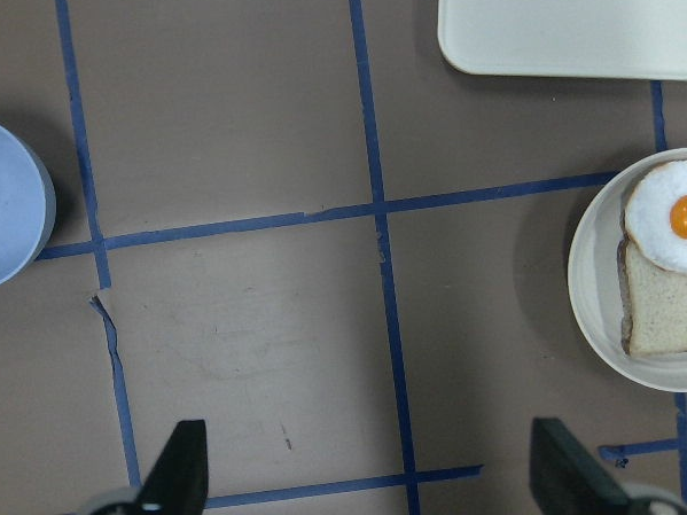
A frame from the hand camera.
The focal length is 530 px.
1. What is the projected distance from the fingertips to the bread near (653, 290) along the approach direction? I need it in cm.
27.4
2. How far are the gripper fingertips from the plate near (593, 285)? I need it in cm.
35.6
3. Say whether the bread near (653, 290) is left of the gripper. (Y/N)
N
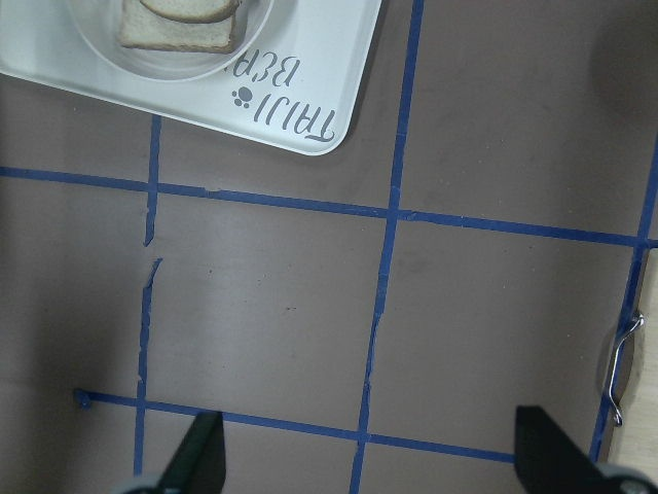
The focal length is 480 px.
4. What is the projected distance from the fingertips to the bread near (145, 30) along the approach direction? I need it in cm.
31.5
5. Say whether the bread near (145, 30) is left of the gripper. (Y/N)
Y
